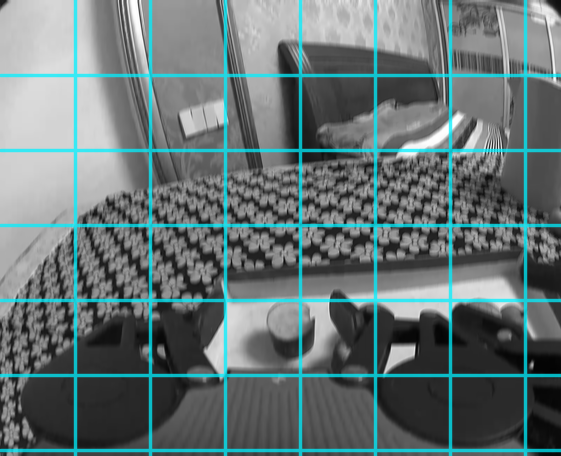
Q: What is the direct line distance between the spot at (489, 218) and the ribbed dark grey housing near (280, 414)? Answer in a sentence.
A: The distance of the spot at (489, 218) from the ribbed dark grey housing near (280, 414) is about 15.5 inches.
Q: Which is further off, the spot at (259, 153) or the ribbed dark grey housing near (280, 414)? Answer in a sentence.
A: As for the spot at (259, 153) and the ribbed dark grey housing near (280, 414), the farther away is the spot at (259, 153).
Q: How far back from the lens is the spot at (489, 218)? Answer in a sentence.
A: The camera sees the spot at (489, 218) at a depth of 11.3 inches.
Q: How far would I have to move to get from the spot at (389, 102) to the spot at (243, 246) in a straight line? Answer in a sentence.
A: The direct distance between the spot at (389, 102) and the spot at (243, 246) works out to 55.8 inches.
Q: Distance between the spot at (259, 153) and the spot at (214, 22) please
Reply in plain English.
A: Straight-line distance, the spot at (259, 153) to the spot at (214, 22): 21.9 inches.
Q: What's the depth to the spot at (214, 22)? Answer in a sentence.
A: Measured from the camera, the spot at (214, 22) is 26.9 inches away.
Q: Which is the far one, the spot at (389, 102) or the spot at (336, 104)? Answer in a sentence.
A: Of the spot at (389, 102) and the spot at (336, 104), the camera is farther from the spot at (389, 102).
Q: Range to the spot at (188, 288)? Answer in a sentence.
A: From the viewpoint of this photo, the spot at (188, 288) is 10.6 inches away.
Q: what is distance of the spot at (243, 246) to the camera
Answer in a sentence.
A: In this image, the depth of the spot at (243, 246) is roughly 12.7 inches.
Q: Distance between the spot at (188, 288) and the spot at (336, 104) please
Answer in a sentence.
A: The real-world distance between the spot at (188, 288) and the spot at (336, 104) is approximately 43.5 inches.
